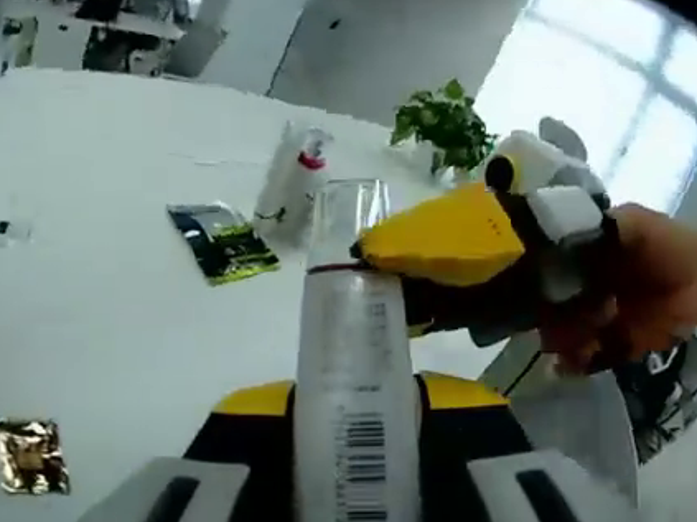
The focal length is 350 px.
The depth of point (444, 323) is fourteen centimetres.
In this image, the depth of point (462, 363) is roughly forty-five centimetres.
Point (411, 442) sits eight centimetres from the camera.
